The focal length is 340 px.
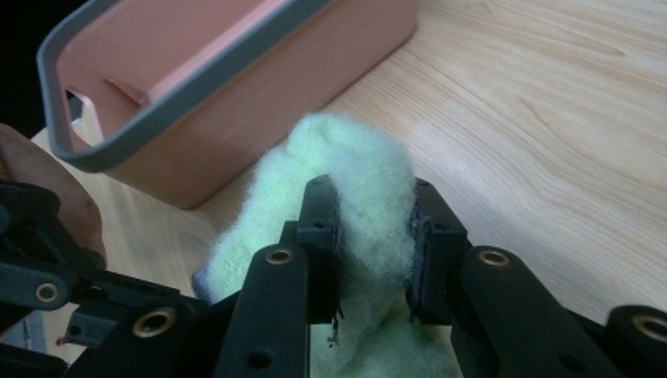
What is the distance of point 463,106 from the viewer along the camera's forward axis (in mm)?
223

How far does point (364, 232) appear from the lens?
88mm

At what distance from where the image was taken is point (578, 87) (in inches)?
8.01

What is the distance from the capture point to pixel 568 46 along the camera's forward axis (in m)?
0.219

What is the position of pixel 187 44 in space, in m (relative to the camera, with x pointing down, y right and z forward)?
(-0.145, -0.146, 0.343)

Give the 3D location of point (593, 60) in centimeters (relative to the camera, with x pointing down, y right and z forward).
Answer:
(-7.8, 16.0, 20.8)

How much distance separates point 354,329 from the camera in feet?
0.280

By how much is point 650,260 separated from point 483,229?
7.0 cm

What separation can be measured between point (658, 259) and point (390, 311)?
0.147 m

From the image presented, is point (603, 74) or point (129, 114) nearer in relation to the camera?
point (603, 74)

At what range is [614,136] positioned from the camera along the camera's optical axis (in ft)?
0.602

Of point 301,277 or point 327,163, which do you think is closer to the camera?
point 301,277

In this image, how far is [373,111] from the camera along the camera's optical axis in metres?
0.247

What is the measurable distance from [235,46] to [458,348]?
17.7 centimetres

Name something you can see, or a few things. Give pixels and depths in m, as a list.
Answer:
- green sock [354, 180]: 0.095 m

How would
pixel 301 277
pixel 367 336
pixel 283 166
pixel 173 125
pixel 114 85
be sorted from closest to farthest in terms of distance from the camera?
pixel 301 277, pixel 367 336, pixel 283 166, pixel 173 125, pixel 114 85

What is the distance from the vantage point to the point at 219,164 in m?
0.239

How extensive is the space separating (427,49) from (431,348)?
234 millimetres
